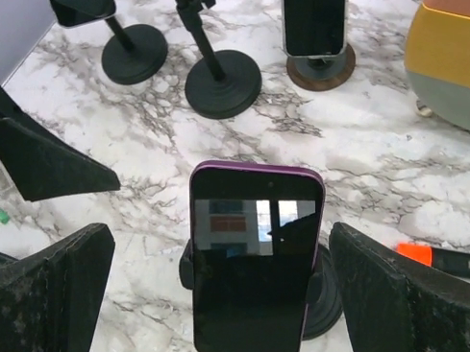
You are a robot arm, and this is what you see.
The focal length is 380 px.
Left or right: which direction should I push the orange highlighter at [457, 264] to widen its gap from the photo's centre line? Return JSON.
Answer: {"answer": "right"}
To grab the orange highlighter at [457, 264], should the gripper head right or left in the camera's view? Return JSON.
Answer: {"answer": "right"}
